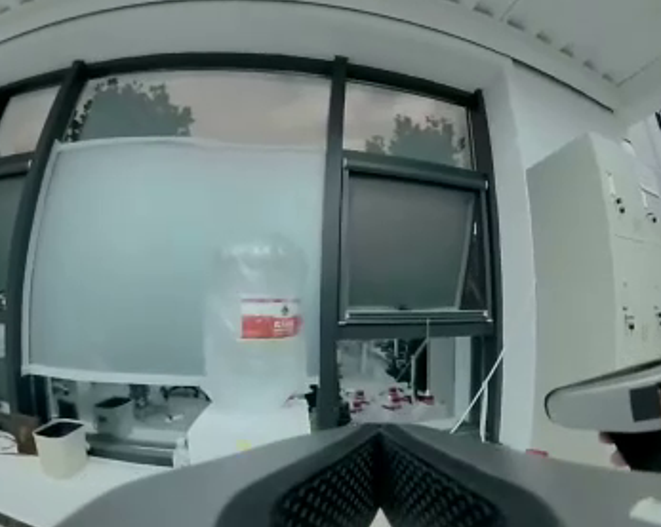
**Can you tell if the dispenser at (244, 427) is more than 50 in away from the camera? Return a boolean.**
false

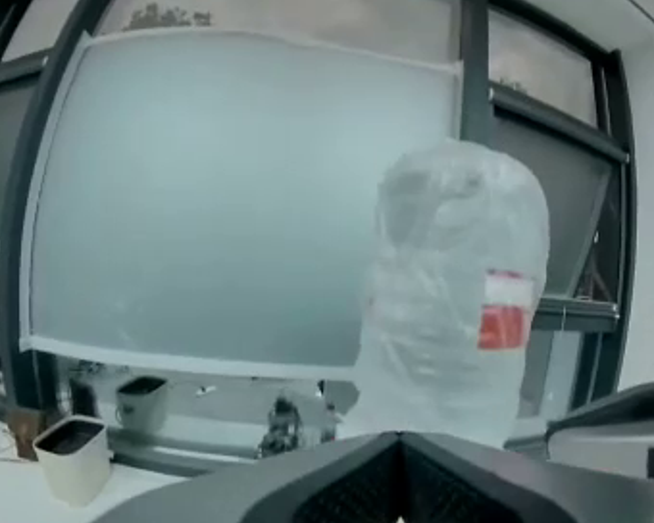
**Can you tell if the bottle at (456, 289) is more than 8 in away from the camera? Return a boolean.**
true

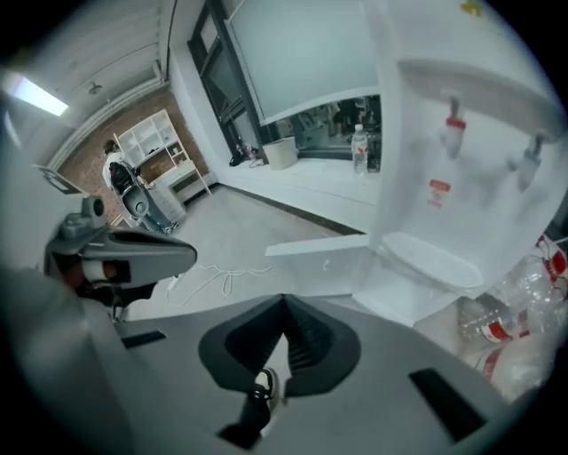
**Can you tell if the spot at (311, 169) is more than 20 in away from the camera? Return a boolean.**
true

